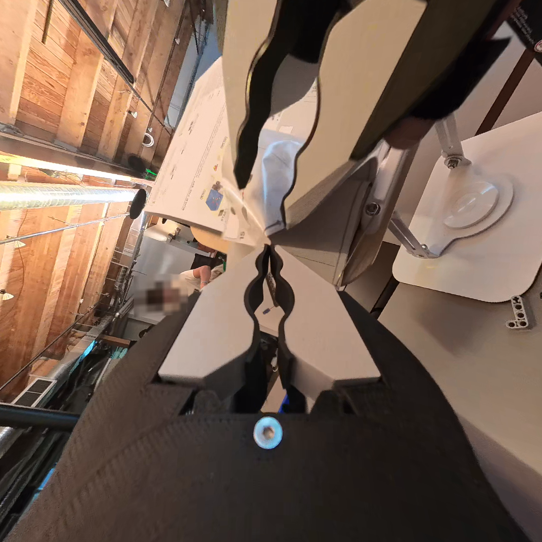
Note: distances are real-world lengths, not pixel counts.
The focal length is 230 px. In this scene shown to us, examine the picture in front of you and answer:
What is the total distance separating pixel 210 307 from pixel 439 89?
10.7 centimetres

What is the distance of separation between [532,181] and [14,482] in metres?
7.660

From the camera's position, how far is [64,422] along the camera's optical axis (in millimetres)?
635

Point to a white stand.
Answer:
[473, 204]

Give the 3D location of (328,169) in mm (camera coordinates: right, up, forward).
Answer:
(24, 42, 97)

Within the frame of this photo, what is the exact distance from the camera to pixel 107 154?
457.4 cm

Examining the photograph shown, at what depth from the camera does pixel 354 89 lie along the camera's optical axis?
0.077 metres

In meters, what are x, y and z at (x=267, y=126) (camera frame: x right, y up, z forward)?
(-0.004, 0.169, 0.274)

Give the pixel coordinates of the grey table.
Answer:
(443, 369)

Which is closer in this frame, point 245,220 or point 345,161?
point 345,161

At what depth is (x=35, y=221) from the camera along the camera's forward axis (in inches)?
139.37

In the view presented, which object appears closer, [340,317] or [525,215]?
[340,317]

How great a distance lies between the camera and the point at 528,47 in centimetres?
17.8

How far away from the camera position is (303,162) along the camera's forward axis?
103 millimetres

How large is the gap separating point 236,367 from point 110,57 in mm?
4825

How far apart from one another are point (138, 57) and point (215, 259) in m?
3.995

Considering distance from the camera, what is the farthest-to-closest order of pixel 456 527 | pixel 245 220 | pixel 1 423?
pixel 1 423 > pixel 245 220 > pixel 456 527

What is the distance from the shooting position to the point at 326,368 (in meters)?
0.066

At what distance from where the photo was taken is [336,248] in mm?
204
